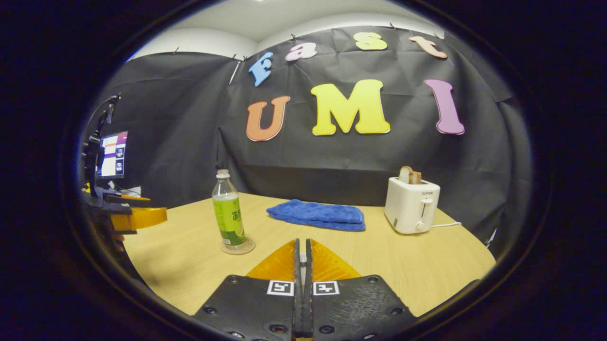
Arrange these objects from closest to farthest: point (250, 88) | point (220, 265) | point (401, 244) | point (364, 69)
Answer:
point (220, 265), point (401, 244), point (364, 69), point (250, 88)

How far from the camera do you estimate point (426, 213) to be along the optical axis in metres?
0.304

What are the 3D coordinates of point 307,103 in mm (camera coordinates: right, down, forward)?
(7, -409, 688)

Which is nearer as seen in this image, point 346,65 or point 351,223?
point 351,223

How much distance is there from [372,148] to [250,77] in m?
1.030

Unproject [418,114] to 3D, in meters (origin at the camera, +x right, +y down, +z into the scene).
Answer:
(0.463, -0.283, 0.440)

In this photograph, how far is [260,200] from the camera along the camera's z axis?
0.768 meters

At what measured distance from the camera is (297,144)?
72.4 centimetres

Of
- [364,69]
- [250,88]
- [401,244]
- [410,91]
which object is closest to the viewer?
[401,244]

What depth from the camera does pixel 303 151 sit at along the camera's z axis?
28.05 inches

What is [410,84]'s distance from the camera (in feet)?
1.395

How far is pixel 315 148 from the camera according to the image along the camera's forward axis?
0.685 meters

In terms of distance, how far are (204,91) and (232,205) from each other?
1092 mm

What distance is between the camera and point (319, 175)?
68.6 cm

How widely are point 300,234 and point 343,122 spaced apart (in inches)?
21.24

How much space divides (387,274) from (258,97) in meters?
1.118

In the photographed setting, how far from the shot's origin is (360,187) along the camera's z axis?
61.3cm

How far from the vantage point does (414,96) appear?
0.430 m

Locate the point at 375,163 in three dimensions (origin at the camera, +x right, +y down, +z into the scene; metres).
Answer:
(0.289, -0.054, 0.571)

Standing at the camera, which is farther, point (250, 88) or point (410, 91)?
point (250, 88)

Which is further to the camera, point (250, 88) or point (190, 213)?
point (250, 88)

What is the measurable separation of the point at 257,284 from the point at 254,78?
1.213m

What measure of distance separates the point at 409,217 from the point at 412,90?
23.51 inches
